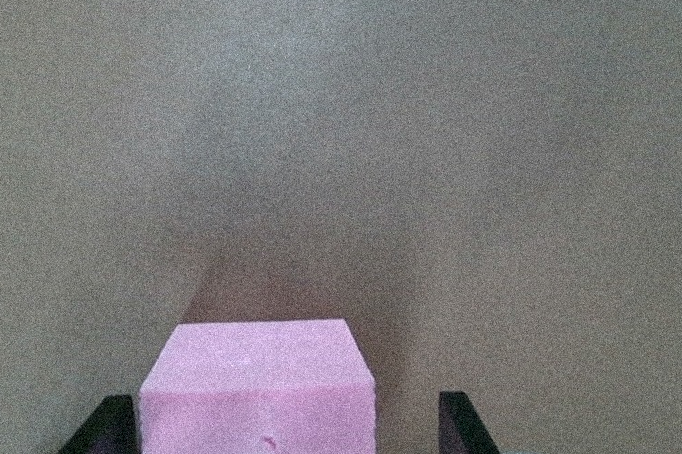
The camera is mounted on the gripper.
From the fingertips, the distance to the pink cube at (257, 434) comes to 2.3 centimetres.
